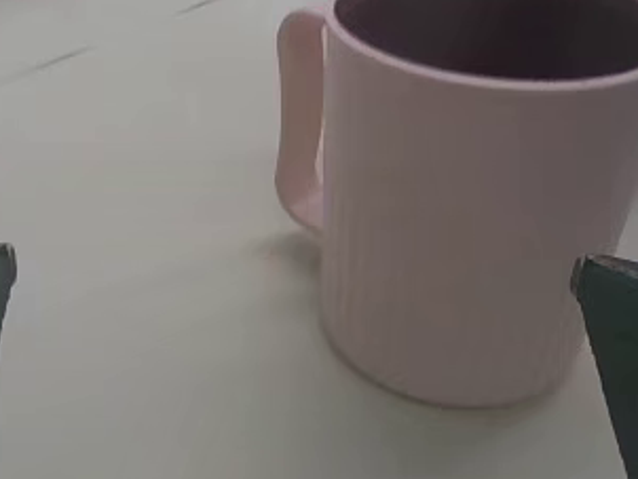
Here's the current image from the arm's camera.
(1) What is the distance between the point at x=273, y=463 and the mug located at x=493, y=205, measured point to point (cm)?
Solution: 8.1 centimeters
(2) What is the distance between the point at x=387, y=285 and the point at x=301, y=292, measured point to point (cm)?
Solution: 5.2 centimeters
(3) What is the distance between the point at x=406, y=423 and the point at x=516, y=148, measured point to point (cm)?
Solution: 7.9 centimeters
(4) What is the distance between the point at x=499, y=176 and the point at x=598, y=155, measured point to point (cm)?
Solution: 2.2 centimeters
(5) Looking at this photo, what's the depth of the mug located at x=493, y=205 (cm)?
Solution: 18.6 centimeters
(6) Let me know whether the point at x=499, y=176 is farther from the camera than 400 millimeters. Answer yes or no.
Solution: no
